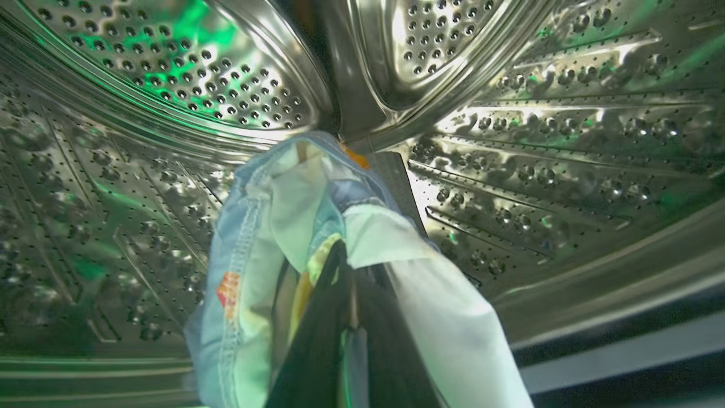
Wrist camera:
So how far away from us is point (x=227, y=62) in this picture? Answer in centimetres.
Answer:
24.1 centimetres.
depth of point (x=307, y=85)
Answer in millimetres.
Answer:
266 millimetres.
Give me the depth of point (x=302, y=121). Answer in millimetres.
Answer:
294 millimetres.
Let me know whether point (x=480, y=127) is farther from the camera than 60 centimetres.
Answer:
No.
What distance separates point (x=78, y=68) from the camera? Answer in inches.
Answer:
8.4 inches.
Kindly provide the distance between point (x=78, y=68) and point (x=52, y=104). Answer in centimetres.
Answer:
3.9 centimetres.
